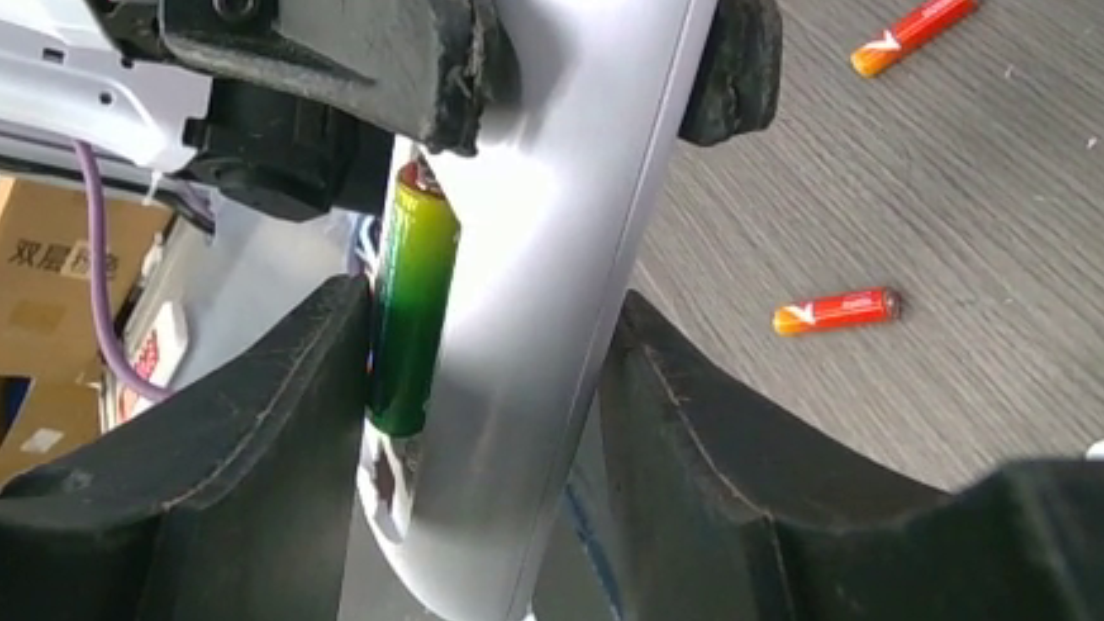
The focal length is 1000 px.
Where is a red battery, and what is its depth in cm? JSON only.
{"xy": [854, 307], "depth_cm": 31.3}
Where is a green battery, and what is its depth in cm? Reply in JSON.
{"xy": [421, 229], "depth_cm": 12.2}
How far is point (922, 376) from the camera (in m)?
0.299
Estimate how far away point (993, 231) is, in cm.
29.0
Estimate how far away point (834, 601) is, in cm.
4.9
